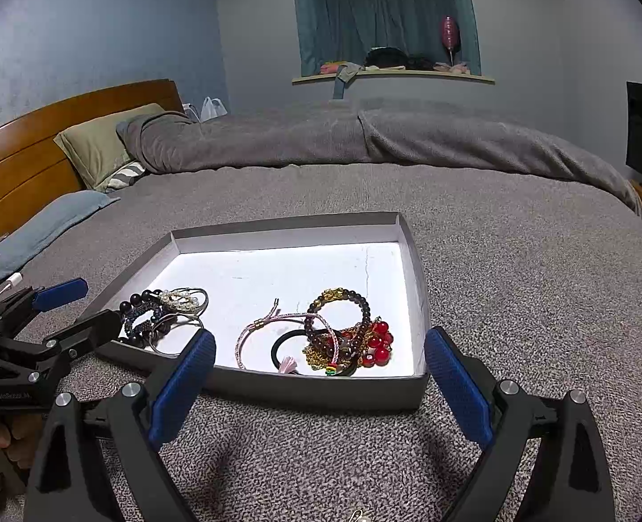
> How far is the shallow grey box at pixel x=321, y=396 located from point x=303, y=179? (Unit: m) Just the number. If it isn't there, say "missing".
0.487
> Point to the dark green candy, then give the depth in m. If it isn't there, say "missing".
missing
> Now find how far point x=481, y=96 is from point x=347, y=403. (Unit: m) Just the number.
2.288
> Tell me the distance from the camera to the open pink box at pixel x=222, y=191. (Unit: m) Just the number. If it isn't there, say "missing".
missing
